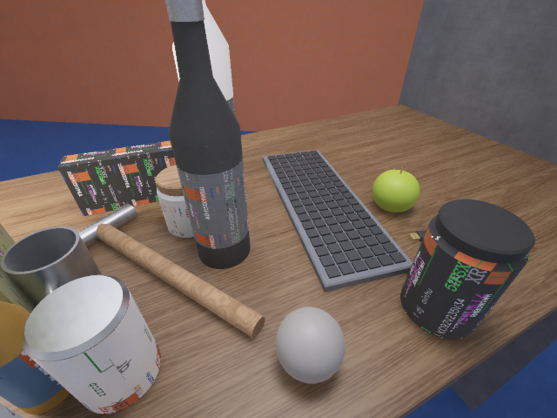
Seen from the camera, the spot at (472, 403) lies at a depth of 1022 mm.
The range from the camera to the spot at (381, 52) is 2450 mm.
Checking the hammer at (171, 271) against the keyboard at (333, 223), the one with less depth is the hammer.
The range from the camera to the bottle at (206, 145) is 284 mm.
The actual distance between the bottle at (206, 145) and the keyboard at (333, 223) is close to 240 mm.
